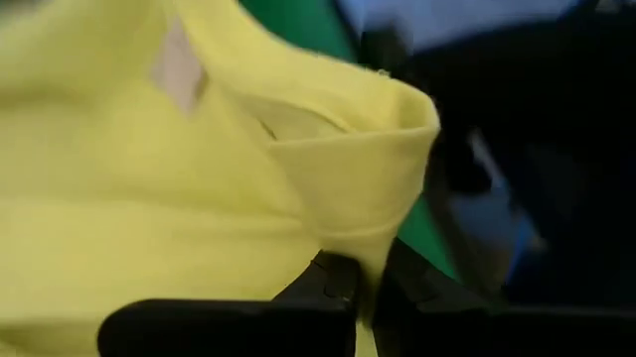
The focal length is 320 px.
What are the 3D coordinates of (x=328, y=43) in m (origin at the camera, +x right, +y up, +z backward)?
(0.008, 0.143, -0.329)

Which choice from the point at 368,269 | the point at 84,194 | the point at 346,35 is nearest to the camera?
the point at 368,269

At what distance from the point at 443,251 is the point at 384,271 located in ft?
0.619

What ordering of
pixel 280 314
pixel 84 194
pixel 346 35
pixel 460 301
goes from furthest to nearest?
pixel 346 35 > pixel 84 194 > pixel 460 301 > pixel 280 314

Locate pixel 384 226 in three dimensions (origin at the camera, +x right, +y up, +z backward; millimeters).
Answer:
(18, -12, -89)

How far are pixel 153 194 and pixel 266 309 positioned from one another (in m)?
0.184

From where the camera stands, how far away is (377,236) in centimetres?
9.0

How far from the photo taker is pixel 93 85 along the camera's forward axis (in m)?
0.219

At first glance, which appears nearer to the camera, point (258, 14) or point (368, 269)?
point (368, 269)

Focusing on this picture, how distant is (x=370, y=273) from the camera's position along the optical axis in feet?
0.264

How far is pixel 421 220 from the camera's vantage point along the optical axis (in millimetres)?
254

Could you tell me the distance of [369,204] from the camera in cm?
8.8

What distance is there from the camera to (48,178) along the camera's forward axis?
0.205m

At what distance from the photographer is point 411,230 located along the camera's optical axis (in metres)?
0.251

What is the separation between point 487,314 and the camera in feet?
0.121

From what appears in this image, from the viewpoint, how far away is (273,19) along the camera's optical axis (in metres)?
0.343

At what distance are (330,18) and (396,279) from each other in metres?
0.340

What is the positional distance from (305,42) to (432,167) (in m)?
0.180

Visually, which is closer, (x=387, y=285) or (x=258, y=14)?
(x=387, y=285)

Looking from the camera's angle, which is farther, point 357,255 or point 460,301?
point 357,255

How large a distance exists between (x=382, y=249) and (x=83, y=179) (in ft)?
0.675

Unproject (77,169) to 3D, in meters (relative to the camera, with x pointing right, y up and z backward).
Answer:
(-0.157, 0.008, -0.205)

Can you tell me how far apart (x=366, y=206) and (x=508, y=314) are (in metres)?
0.056
